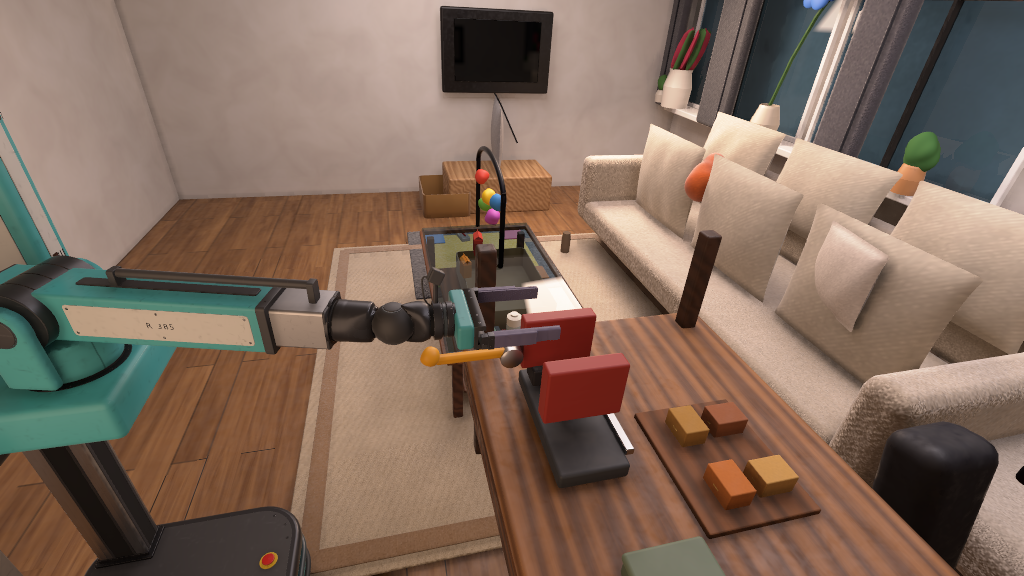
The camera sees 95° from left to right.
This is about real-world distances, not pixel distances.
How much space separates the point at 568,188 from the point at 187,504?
4.225 m

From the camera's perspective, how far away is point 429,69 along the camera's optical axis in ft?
13.958

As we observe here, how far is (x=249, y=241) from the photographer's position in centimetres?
366.6

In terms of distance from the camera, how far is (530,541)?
2.905 feet

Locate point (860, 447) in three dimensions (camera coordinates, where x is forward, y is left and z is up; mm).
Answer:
(1561, -1148, -525)

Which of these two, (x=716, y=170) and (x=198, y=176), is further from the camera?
(x=198, y=176)

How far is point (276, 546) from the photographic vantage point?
140.0 centimetres

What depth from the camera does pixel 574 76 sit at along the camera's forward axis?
4588mm

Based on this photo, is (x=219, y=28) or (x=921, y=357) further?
(x=219, y=28)

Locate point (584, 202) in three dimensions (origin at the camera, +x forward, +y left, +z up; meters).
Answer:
(3.667, -0.561, 0.662)

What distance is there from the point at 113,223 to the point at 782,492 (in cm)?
412.1

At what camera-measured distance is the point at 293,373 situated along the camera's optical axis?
2427mm

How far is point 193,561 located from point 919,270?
2.526 meters

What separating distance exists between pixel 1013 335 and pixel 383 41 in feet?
14.466

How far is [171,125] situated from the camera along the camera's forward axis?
400.5 cm

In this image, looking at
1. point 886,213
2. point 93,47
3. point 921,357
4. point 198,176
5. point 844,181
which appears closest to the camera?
point 921,357

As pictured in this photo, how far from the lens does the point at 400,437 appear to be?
2086mm

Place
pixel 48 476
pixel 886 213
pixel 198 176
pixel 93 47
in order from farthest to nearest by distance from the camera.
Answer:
pixel 198 176 > pixel 93 47 > pixel 886 213 > pixel 48 476

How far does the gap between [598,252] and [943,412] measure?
8.159 ft

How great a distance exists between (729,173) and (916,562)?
209.0 cm

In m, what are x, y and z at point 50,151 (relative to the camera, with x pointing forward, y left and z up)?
(2.723, 2.652, 0.785)

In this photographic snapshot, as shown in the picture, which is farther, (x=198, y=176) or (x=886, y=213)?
(x=198, y=176)

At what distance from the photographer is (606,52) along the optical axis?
4544 mm
